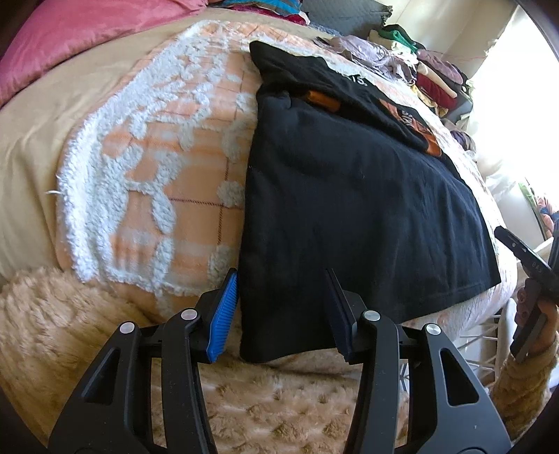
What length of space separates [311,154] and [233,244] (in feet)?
0.251

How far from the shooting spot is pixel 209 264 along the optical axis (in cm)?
11.8

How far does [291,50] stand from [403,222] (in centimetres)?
45.6

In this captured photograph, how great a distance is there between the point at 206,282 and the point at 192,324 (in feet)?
0.160

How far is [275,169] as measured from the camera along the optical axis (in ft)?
0.406

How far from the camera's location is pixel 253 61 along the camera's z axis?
239 mm

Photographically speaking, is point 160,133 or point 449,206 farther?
point 449,206

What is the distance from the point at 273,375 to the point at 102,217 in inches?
6.30

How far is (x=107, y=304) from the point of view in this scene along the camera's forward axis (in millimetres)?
92

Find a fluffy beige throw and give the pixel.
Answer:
(70, 332)

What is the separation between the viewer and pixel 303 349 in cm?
11.4

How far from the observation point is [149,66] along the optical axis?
18.7 centimetres

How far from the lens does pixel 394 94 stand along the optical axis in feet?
1.645

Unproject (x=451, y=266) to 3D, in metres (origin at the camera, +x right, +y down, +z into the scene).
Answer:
(0.192, 0.049, 0.179)

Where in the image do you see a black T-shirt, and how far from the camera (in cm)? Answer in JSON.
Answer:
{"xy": [349, 196], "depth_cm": 14.7}

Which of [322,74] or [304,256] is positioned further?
[322,74]

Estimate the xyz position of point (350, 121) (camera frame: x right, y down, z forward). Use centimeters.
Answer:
(8.7, -12.3, 23.0)

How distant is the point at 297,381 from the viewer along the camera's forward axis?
0.135 m

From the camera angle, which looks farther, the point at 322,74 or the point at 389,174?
the point at 322,74
